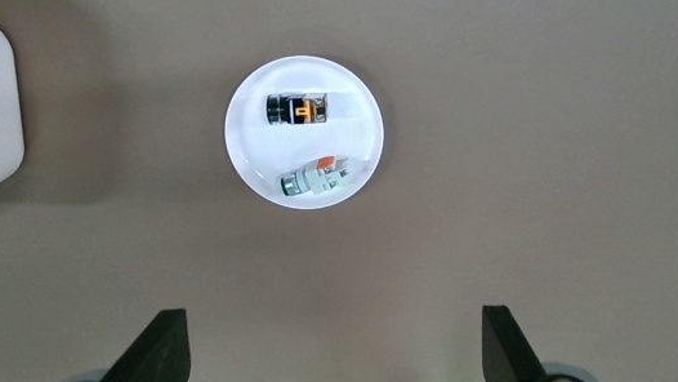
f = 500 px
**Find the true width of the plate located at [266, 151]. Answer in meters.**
0.186 m.

